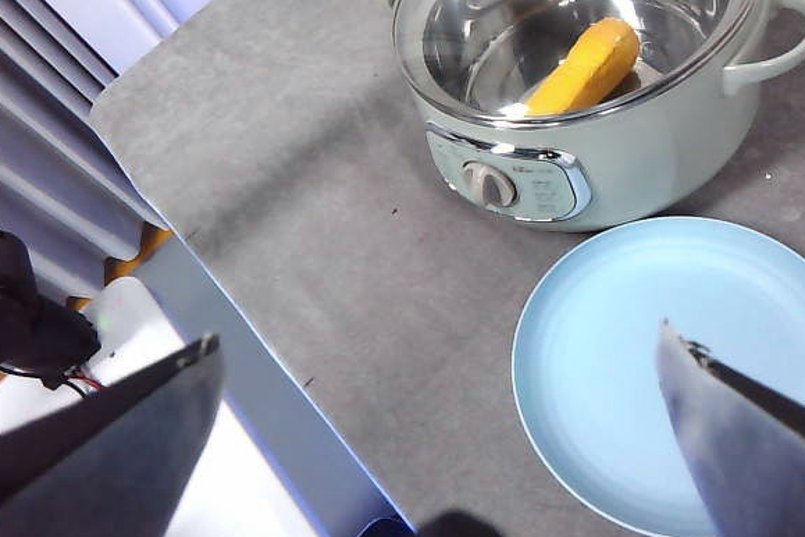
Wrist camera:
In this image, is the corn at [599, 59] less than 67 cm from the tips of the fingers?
Yep

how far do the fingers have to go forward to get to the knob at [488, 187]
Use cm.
I'd say 27.1 cm.

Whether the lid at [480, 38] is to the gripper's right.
Yep

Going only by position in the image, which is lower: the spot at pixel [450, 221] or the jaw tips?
The jaw tips are lower in the image.

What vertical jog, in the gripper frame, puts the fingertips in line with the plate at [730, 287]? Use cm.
Shift 11.1 cm down.

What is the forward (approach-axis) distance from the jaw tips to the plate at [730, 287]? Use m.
0.254 m along the approach axis.

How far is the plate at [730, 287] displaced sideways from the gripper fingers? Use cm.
Just about 18.6 cm to the right.

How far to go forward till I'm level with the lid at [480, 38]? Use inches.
16.0 in more.

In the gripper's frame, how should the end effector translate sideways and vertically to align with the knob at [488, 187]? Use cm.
Shift 2.8 cm to the right and 4.8 cm down.

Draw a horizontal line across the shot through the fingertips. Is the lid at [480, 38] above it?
Yep.

